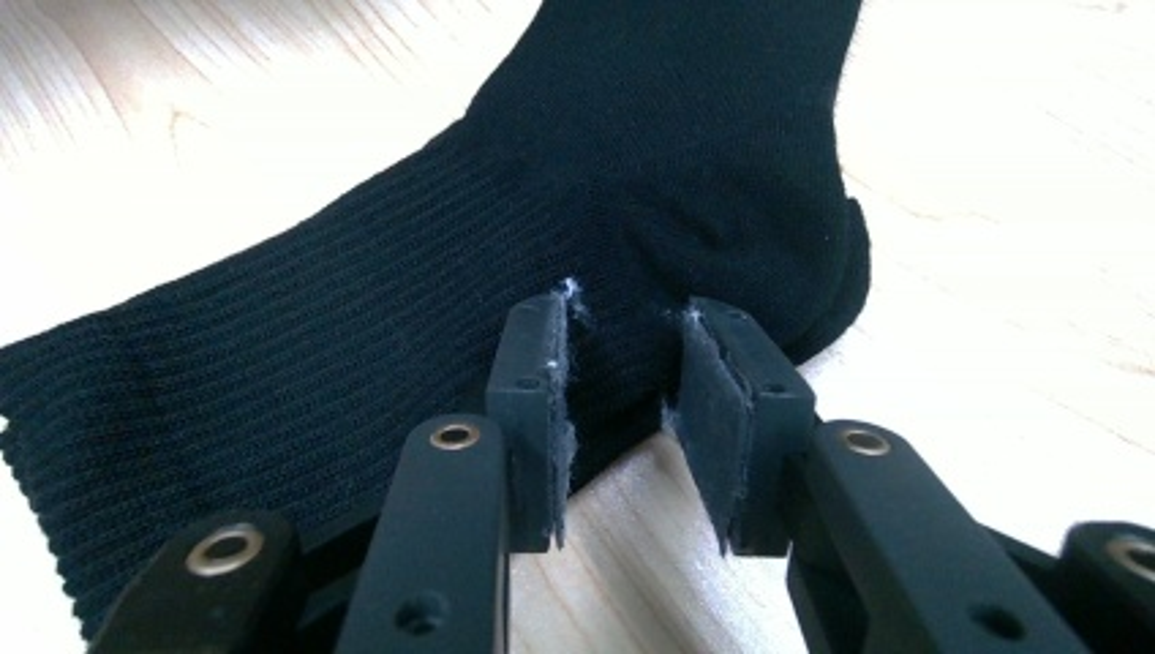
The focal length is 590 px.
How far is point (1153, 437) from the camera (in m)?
0.110
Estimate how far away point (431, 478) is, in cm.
6.2
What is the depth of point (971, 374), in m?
0.116
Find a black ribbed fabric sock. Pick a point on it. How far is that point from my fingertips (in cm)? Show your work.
Where the fingertips would meet: at (623, 361), depth ≈ 11.2 cm
Black ribbed fabric sock: at (630, 173), depth ≈ 12.0 cm
Ahead = object depth − fingertip depth = 12.0 − 11.2 = 0.8 cm
Right of the fingertips ≈ 0.2 cm
Down from the fingertips ≈ -3.8 cm
Distance = √(ahead² + right² + down²) = √(0.8² + 0.2² + (-3.8)²) = 3.9 cm
